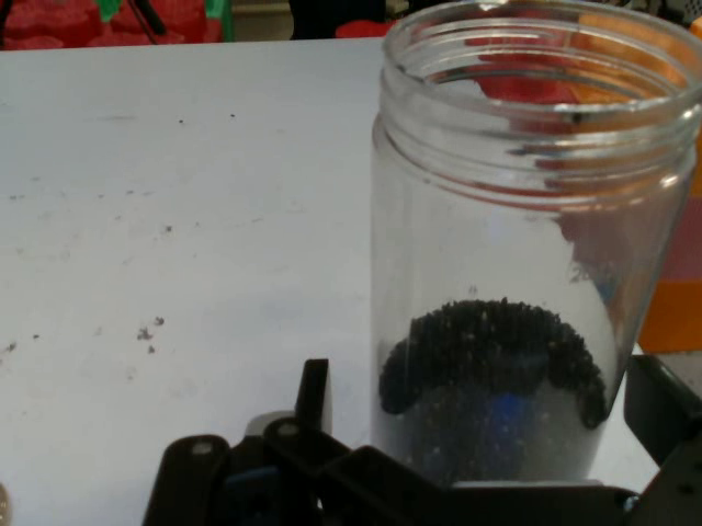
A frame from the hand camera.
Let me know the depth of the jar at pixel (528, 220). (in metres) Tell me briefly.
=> About 0.120 m from the camera.
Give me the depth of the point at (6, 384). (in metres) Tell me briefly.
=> Approximately 0.304 m.
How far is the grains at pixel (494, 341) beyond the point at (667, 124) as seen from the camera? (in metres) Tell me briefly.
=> Close to 0.026 m.
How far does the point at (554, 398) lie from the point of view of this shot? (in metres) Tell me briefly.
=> Its depth is about 0.148 m.
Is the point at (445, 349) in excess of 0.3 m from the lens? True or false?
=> false
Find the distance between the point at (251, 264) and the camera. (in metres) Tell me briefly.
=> Somewhere near 0.375 m.
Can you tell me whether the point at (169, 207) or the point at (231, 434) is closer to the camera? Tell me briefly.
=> It looks like the point at (231, 434) is nearer.
